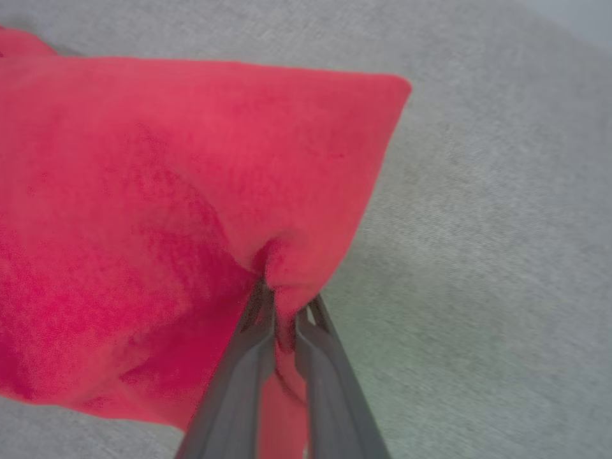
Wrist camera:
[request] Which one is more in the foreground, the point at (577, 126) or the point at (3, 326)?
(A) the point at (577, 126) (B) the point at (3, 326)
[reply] B
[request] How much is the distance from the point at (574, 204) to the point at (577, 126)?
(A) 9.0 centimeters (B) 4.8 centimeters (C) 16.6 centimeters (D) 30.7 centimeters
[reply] B
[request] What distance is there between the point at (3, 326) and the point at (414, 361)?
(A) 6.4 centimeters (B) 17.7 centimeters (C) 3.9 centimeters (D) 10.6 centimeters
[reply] B
